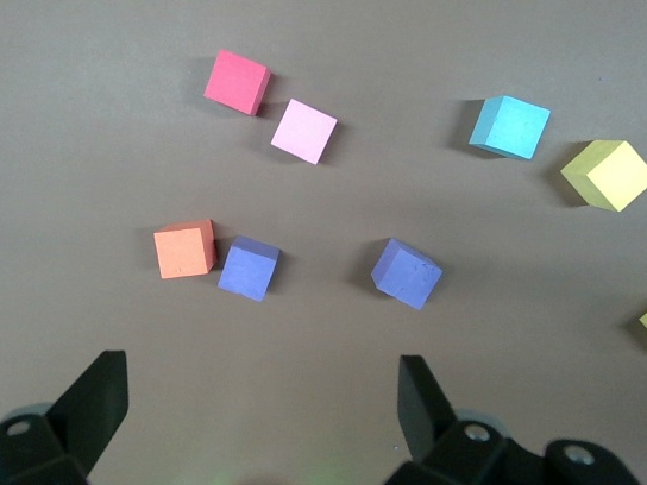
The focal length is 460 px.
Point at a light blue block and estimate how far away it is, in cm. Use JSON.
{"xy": [509, 127], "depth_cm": 54.4}
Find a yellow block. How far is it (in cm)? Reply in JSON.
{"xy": [607, 172], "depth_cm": 54.9}
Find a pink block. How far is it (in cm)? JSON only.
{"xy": [237, 83], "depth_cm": 54.3}
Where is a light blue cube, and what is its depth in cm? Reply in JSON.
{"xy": [403, 274], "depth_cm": 57.3}
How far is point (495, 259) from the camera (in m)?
0.630
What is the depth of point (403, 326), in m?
0.648
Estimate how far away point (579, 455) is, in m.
0.095
